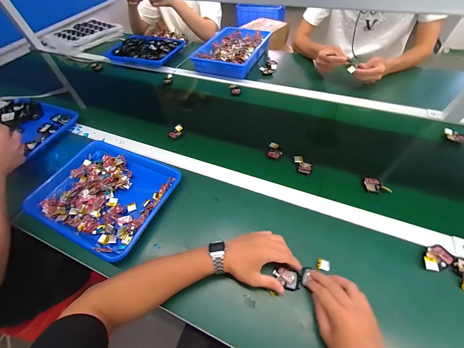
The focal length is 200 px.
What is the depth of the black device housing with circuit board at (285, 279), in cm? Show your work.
Opposite edges: (278, 267), (298, 288)
Real size ~ 5.6 cm
Apparent size = sqrt((298 - 278)**2 + (288 - 267)**2) = 29 px
Distance = focal length * real size / apparent size = 200 * 5.6 / 29 = 38.6 cm
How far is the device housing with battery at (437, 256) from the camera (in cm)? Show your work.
Opposite edges: (422, 258), (455, 258)
Real size ~ 6.3 cm
Apparent size = 455 - 422 = 33 px
Distance = focal length * real size / apparent size = 200 * 6.3 / 33 = 38.2 cm
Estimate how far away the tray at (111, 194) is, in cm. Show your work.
Opposite edges: (130, 151), (67, 238)
Real size ~ 28.0 cm
Apparent size = sqrt((130 - 67)**2 + (238 - 151)**2) = 107 px
Distance = focal length * real size / apparent size = 200 * 28.0 / 107 = 52.3 cm
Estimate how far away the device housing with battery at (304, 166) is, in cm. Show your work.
Opposite edges: (293, 157), (311, 172)
Real size ~ 6.2 cm
Apparent size = sqrt((311 - 293)**2 + (172 - 157)**2) = 23 px
Distance = focal length * real size / apparent size = 200 * 6.2 / 23 = 53.9 cm
